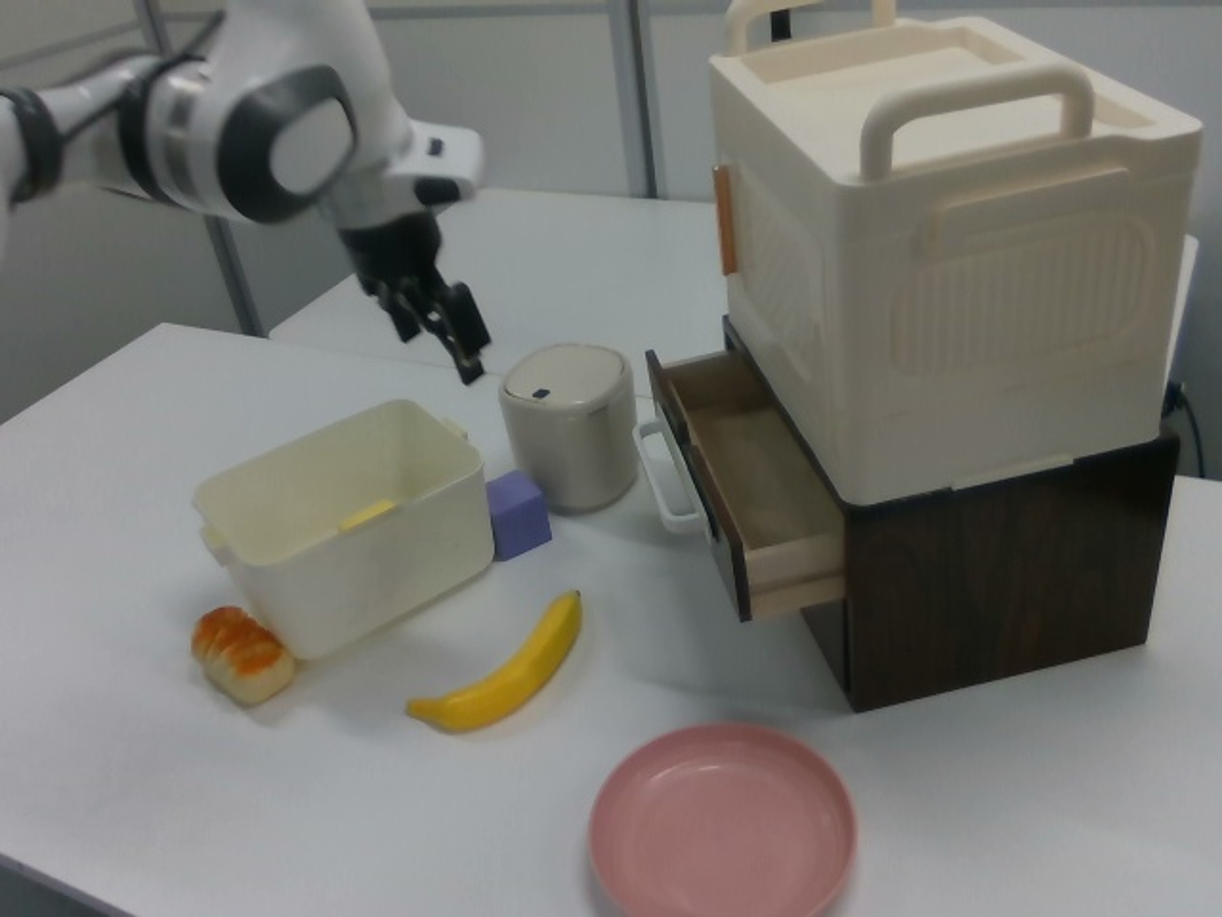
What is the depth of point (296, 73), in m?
0.74
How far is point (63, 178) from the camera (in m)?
0.74
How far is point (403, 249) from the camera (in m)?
0.88
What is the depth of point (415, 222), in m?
0.87
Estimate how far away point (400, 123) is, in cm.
82.6
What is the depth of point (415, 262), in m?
0.89
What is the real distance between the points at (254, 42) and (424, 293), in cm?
23.6
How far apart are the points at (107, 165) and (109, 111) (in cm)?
3.5
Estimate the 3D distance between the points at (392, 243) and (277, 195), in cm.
14.3
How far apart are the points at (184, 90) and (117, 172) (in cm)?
8.2
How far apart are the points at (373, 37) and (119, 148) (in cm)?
18.2
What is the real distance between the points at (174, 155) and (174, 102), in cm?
3.3
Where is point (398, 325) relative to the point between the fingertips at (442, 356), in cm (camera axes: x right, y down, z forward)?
-3.9, -2.7, 0.8
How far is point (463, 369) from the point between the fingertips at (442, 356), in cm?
5.3
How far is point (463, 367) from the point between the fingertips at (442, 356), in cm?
5.4
